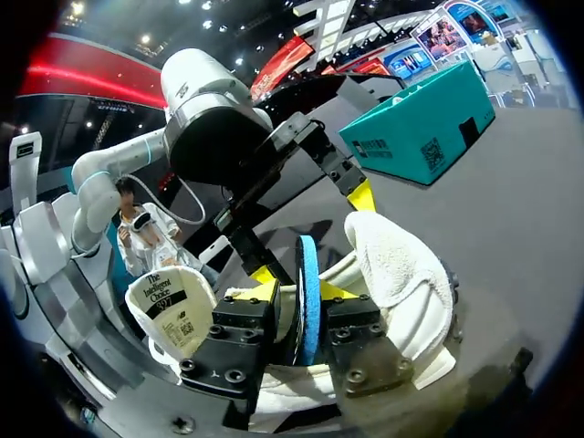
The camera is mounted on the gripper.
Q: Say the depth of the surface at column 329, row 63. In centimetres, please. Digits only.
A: 488.7
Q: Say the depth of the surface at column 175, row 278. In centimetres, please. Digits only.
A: 11.3
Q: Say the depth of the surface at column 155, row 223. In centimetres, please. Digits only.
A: 113.1
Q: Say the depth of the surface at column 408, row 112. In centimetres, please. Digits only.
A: 22.6
